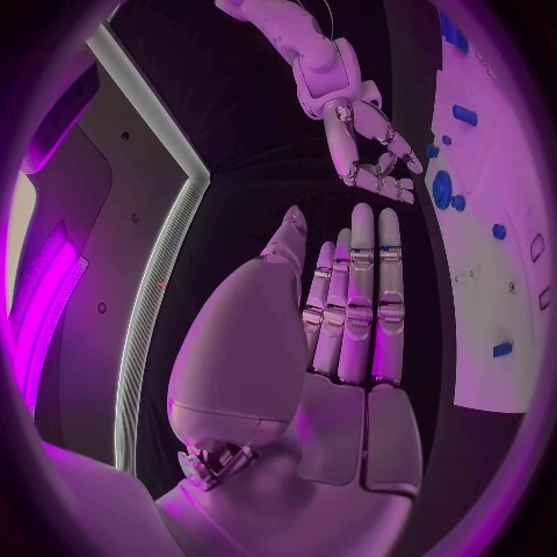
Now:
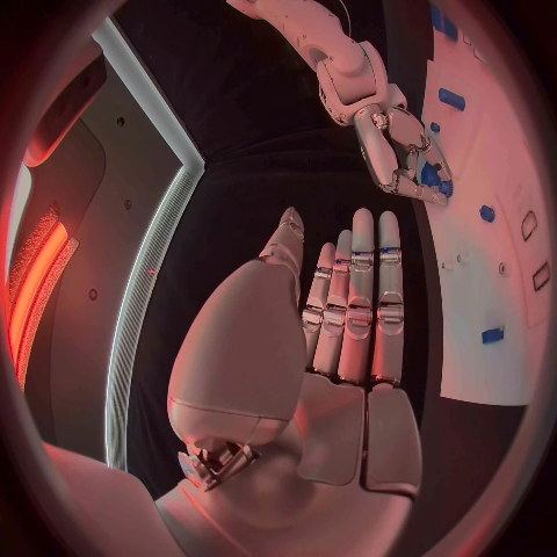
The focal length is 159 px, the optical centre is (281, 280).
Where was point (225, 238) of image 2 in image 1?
[233, 250]
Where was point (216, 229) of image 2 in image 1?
[224, 241]
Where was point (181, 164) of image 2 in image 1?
[187, 176]
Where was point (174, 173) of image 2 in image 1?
[180, 186]
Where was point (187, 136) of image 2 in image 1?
[191, 148]
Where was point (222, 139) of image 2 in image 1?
[226, 151]
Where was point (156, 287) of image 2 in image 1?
[164, 299]
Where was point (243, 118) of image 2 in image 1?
[247, 129]
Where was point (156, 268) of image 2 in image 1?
[164, 281]
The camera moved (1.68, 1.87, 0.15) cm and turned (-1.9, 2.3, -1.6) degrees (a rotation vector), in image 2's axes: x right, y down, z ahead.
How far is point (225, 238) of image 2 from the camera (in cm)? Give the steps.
In image 1: (233, 250)
Lens distortion: too large to triangulate
Estimated depth ~ 91.7 cm
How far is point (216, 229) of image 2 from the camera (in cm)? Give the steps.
In image 1: (224, 241)
Lens distortion: too large to triangulate
Estimated depth ~ 98.4 cm
